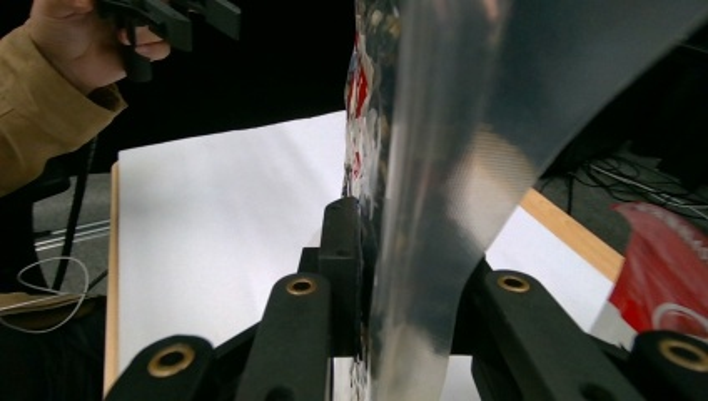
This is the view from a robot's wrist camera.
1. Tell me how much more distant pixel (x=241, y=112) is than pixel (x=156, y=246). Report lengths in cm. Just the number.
76.1
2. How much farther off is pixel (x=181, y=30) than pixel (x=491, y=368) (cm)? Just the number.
19.8
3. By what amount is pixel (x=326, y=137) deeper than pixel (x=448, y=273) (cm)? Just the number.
56.2
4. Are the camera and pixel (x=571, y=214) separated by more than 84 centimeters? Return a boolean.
true
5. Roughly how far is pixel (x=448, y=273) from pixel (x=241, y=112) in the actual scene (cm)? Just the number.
122.3
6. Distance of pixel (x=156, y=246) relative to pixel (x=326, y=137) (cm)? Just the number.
31.9
